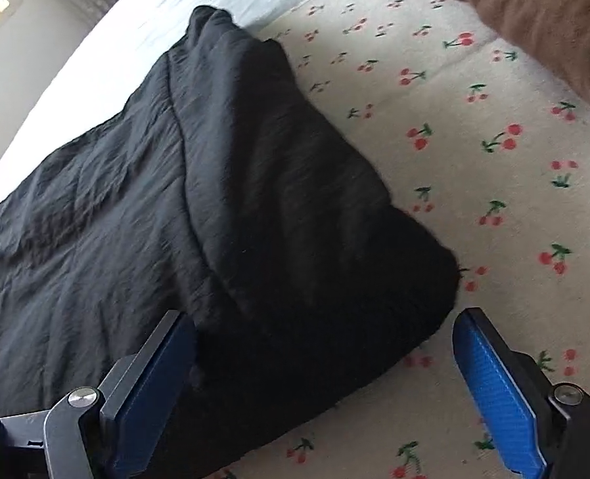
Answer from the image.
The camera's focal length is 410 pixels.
Q1. Tell me how far into the scene the point at (164, 459) sits, measured from the camera.
A1. 12.2 centimetres.

Q2. Which is more close to camera, the point at (417, 105) or the point at (320, 18)?
A2. The point at (417, 105).

Q3. Work out whether the point at (514, 440) or the point at (401, 441) is the more distant one.
A3. The point at (401, 441).

Q4. Does the point at (25, 383) or the point at (29, 105) sit farther from the camera?
A4. The point at (29, 105).

